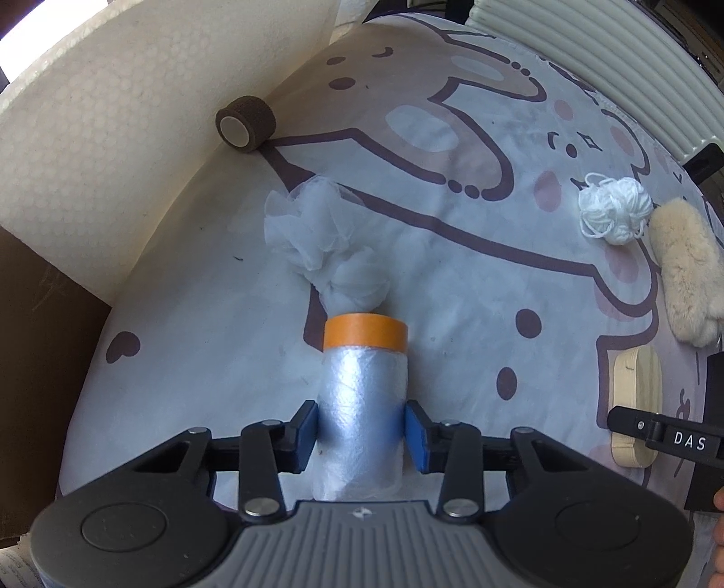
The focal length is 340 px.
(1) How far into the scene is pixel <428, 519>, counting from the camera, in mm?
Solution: 58 mm.
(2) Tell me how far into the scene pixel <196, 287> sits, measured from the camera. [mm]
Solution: 198 mm.
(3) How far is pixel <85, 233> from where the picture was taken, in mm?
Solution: 148 mm.
